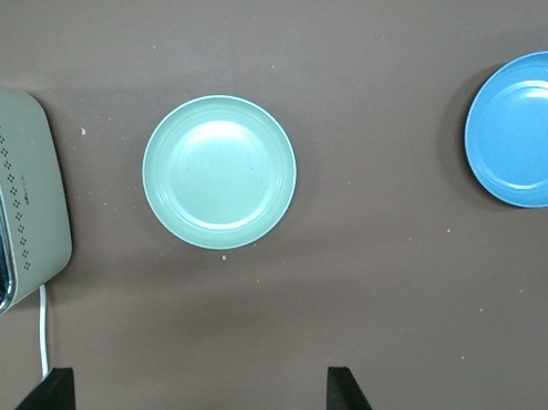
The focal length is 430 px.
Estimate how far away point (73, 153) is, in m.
0.572
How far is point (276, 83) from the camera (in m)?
0.560
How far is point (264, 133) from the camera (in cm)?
55.8
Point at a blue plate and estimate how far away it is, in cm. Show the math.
Location: (525, 130)
Opposite edges: (521, 56), (521, 207)
Size in the image = 207 - 56 = 151 px
Physical size ~ 19.4 cm
Depth = focal length * physical size / size in the image = 430 * 19.4 / 151 = 55.2 cm
